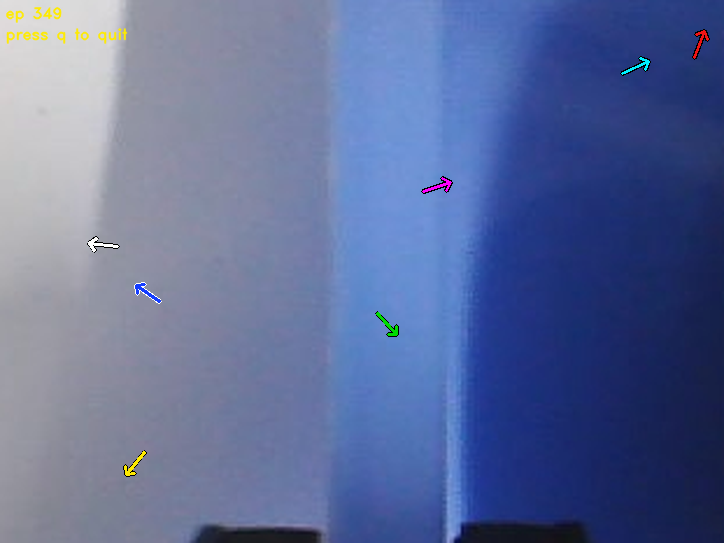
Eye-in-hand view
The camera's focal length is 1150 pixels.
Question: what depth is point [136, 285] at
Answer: 16.3 centimetres

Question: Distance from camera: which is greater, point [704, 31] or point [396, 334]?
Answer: Point [704, 31]

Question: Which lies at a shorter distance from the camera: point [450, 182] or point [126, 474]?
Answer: Point [126, 474]

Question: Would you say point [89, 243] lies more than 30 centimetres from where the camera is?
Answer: No

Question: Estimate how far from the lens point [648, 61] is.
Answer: 21.3 centimetres

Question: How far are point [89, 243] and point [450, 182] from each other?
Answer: 6.5 centimetres

